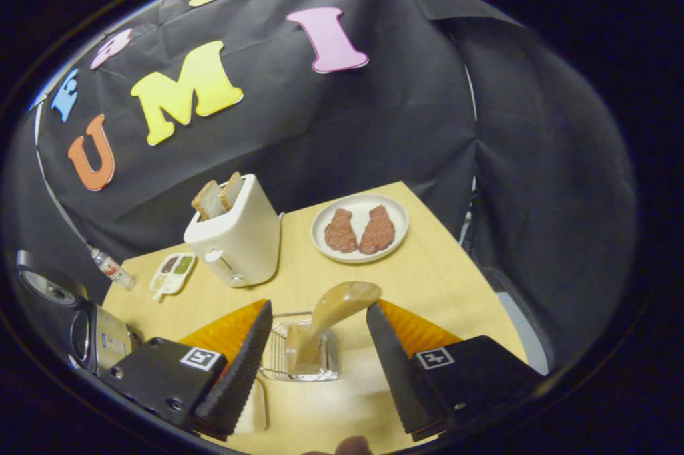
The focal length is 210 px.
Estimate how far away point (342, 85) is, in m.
0.490
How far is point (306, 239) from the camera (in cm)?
47.3
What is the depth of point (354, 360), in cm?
22.4
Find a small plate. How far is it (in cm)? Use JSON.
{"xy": [359, 203], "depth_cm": 49.4}
